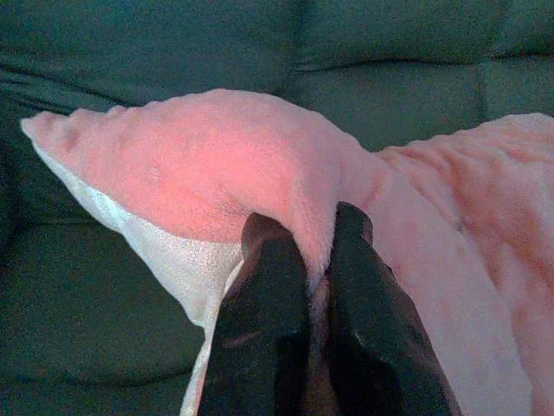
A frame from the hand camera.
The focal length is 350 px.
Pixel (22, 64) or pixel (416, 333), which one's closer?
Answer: pixel (416, 333)
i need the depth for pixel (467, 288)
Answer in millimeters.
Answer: 124
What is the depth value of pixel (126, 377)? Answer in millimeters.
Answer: 387
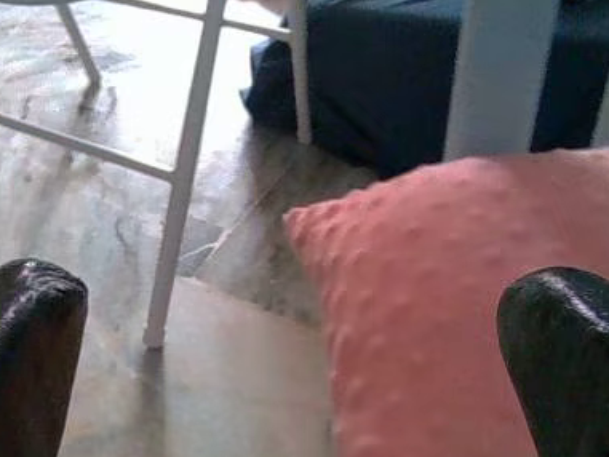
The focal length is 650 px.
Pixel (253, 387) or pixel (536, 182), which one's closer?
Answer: pixel (536, 182)
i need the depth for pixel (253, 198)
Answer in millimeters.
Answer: 879
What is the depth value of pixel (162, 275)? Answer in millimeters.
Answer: 678
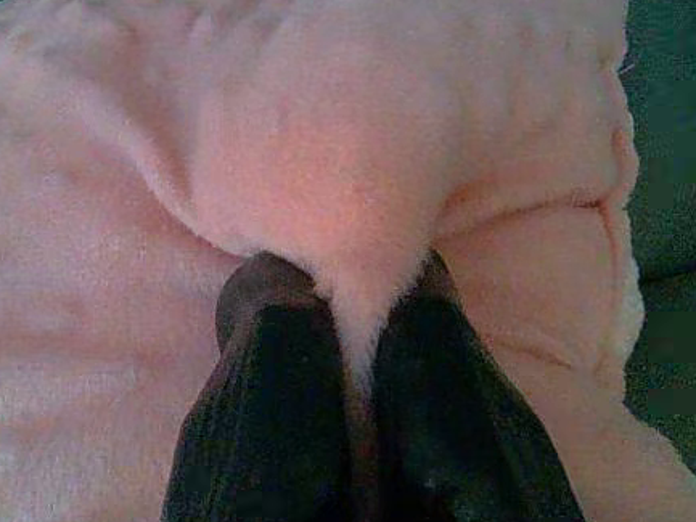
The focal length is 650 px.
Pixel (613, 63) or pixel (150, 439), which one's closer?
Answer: pixel (150, 439)
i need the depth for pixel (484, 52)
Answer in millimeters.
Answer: 119
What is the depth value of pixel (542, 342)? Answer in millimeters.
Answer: 113
